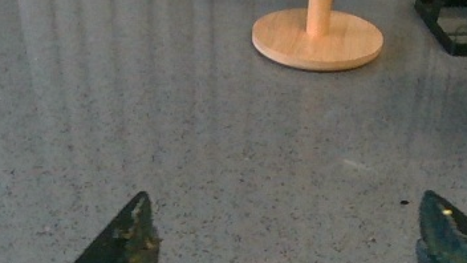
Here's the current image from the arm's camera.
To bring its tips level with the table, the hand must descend 154 mm.
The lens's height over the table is 223 mm.
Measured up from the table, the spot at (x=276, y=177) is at 0 mm.
